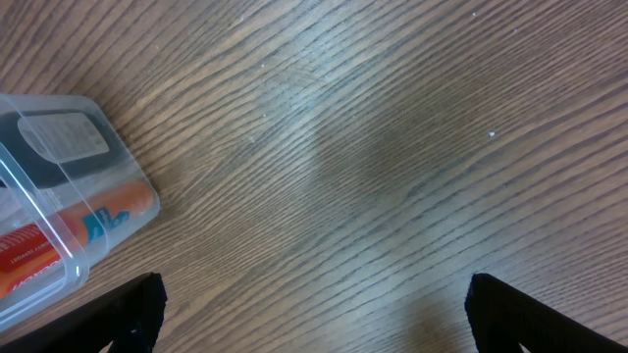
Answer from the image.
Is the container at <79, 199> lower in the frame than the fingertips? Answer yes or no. no
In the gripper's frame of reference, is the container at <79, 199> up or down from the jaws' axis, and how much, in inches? down: 1.0 inches
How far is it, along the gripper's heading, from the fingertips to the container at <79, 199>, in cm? roughly 10.3 centimetres
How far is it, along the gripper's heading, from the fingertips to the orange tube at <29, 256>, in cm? roughly 6.6 centimetres
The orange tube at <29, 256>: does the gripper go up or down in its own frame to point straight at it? down
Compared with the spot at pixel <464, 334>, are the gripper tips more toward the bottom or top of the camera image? top
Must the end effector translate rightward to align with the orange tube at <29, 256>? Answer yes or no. no
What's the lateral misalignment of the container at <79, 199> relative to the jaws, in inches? left: 5.8 inches
